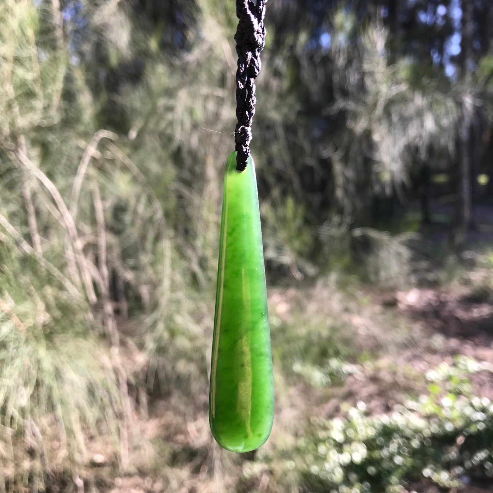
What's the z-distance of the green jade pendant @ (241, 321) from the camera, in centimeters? 11.4 cm
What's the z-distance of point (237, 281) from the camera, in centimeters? 11.4 cm
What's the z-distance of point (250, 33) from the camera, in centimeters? 10.7 cm
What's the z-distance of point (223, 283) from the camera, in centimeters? 11.4 cm
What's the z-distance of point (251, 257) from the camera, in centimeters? 11.4 cm
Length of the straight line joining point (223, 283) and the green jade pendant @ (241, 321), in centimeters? 0.9 cm
